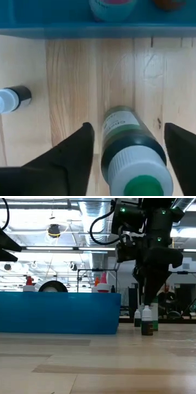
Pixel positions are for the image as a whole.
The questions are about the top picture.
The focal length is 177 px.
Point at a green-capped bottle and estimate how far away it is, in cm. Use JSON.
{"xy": [135, 155], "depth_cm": 7.4}
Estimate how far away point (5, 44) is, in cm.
15.0
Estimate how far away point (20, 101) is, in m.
0.138
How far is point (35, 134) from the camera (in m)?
0.164
